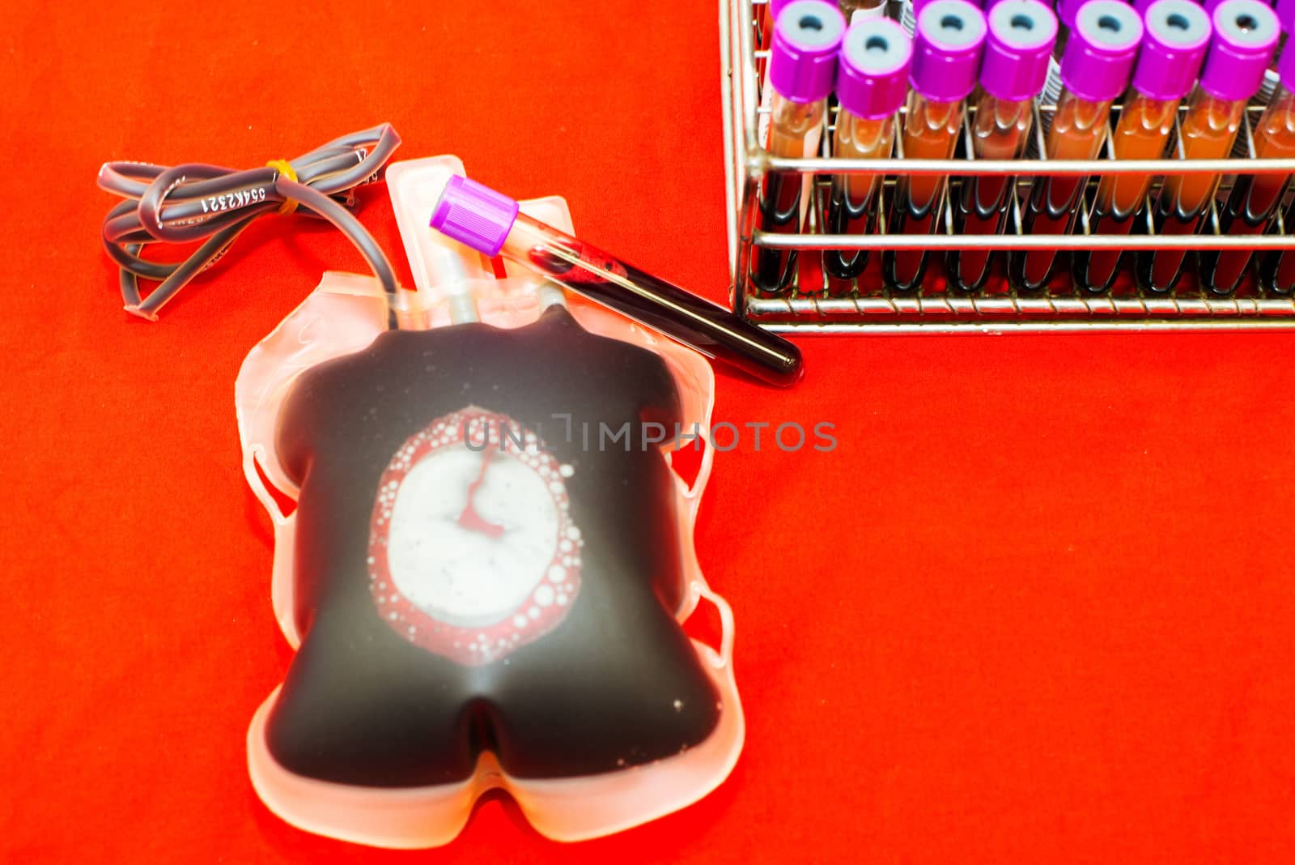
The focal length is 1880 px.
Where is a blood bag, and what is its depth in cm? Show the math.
Location: (479, 551)
Edges: (418, 162), (541, 830)
Apparent size = √((541 − 418)² + (830 − 162)²) = 679 px
Actual size ≈ 16.3 cm
Depth = focal length × actual size ÷ apparent size = 1880 × 16.3 ÷ 679 = 45.1 cm
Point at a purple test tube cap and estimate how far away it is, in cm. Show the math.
Location: (873, 69)
Edges: (865, 119), (881, 19)
Apparent size = √((881 − 865)² + (119 − 19)²) = 101 px
Actual size ≈ 2.5 cm
Depth = focal length × actual size ÷ apparent size = 1880 × 2.5 ÷ 101 = 46.5 cm
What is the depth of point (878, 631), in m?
0.499
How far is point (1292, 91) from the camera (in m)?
0.463
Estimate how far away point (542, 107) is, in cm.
57.0
